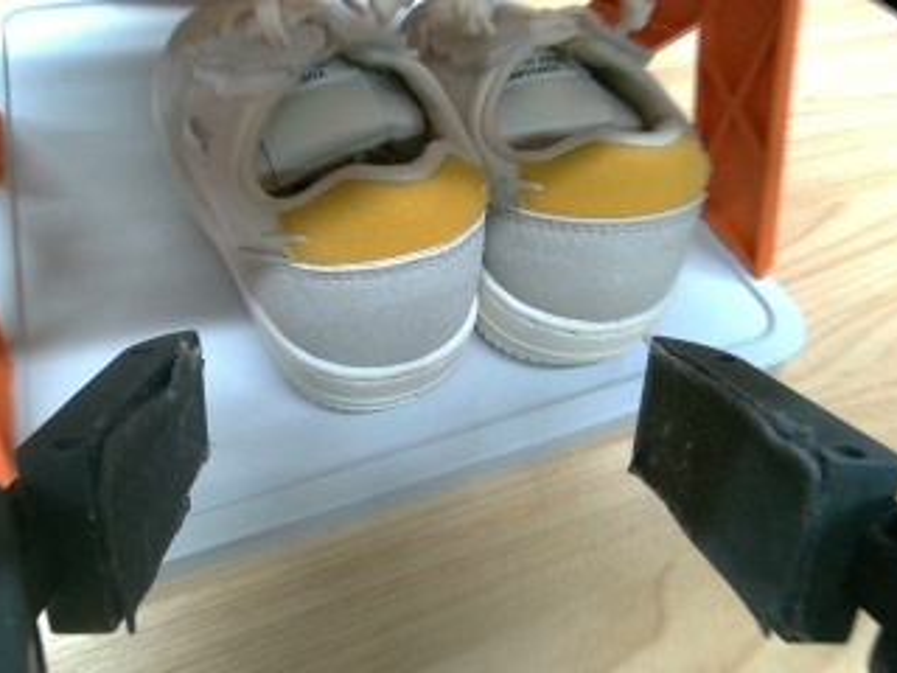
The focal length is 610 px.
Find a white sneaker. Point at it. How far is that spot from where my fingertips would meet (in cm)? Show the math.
Where the fingertips would meet: pixel (413, 377), depth: about 11.4 cm
White sneaker: pixel (329, 175), depth: about 13.6 cm
Forward = object depth - fingertip depth = 13.6 - 11.4 = 2.2 cm
Right of the fingertips: about -1.7 cm
Down from the fingertips: about -4.3 cm
Distance = sqrt(forward^2 + right^2 + down^2) = sqrt(2.2^2 + (-1.7)^2 + (-4.3)^2) = 5.1 cm
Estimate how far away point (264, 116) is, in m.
0.14
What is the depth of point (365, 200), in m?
0.13
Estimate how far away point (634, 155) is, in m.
0.14
